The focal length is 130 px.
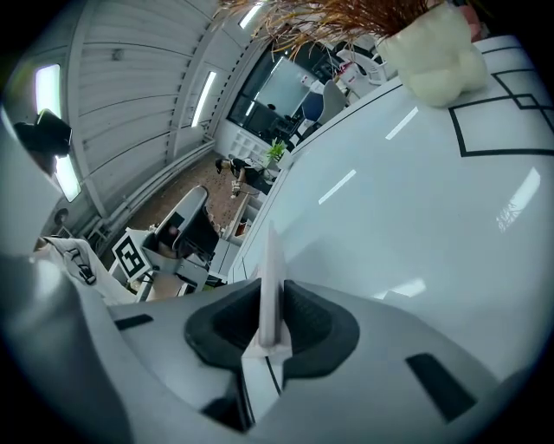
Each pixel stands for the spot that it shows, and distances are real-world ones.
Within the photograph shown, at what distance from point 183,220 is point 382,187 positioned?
0.778ft

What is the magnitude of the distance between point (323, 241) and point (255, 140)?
4.331 meters

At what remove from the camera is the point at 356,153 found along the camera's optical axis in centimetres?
15.2

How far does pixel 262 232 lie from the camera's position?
1.180ft

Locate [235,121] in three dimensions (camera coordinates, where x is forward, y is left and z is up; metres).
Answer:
(3.596, 1.377, 3.082)

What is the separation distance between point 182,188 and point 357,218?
11.250ft

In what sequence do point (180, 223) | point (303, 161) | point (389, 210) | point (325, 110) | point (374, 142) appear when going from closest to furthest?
point (389, 210)
point (374, 142)
point (180, 223)
point (303, 161)
point (325, 110)

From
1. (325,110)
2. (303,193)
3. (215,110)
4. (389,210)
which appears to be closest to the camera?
(389,210)

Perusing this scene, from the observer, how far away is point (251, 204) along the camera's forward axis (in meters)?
2.863

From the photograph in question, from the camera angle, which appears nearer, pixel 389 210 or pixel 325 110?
pixel 389 210

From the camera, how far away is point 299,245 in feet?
0.589

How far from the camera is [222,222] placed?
2.762 meters

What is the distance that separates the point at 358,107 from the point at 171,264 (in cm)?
42.0

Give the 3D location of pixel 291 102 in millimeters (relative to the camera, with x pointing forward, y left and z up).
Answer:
(3176, -416, 3413)

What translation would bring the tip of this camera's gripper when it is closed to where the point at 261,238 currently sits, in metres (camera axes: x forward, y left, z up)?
(0.243, 0.035, -0.005)

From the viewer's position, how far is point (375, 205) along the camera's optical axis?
10.0 centimetres

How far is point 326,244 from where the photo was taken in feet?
0.440

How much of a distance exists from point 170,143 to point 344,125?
3421 mm

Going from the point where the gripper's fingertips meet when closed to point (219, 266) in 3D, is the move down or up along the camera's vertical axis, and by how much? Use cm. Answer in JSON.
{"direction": "down", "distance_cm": 58.4}

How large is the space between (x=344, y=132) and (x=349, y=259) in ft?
0.738

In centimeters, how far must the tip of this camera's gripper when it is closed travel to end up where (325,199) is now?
12.6

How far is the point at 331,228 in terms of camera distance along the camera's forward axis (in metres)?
0.138

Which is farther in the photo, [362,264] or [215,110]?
[215,110]

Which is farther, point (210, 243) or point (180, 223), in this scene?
point (210, 243)

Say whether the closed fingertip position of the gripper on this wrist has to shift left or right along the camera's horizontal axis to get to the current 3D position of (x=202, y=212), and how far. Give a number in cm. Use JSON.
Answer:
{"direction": "left", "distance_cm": 11.2}

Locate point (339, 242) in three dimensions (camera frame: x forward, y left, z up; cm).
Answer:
(12.0, -6.1, -2.5)

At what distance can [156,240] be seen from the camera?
0.460ft
